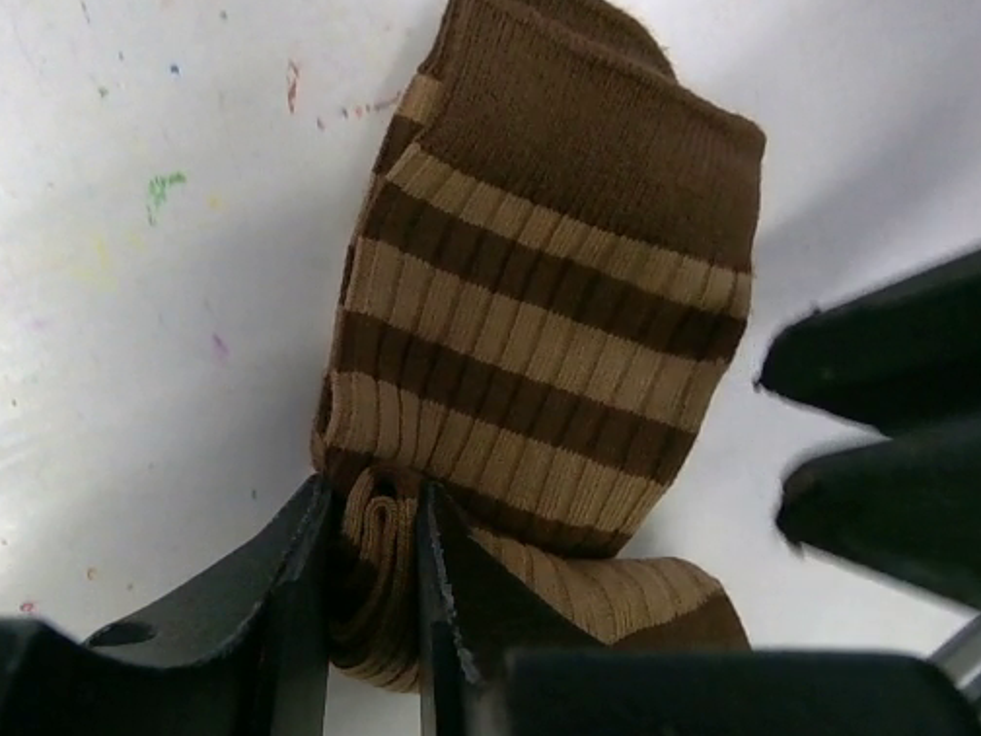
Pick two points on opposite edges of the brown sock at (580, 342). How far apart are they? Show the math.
Actual size ≈ 8.0 cm
Endpoints: (338, 333), (732, 349)
Apparent size = √((732 − 338)² + (349 − 333)²) = 394 px
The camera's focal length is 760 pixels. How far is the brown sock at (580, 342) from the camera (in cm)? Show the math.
Distance from the camera = focal length × actual size / apparent size = 760 × 8.0 / 394 = 15.4 cm
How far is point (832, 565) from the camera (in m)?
0.220
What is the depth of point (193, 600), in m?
0.086
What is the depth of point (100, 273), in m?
0.135
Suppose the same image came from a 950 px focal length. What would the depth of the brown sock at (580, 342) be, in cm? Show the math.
Distance from the camera = focal length × actual size / apparent size = 950 × 8.0 / 394 = 19.3 cm
